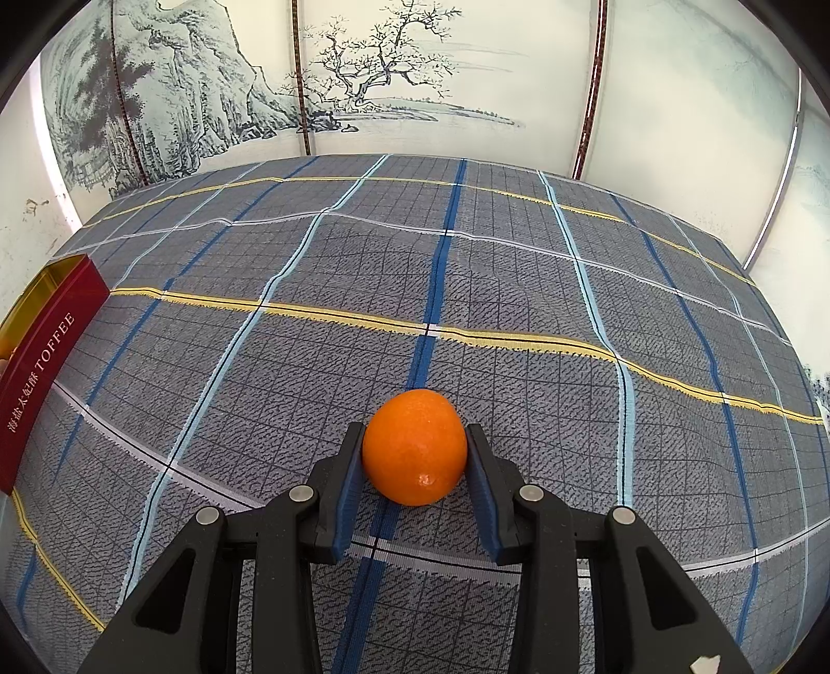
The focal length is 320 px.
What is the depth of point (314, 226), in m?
0.236
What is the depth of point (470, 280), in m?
0.191
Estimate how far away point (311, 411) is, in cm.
13.5
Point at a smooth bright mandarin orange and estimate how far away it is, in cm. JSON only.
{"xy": [413, 438], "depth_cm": 9.5}
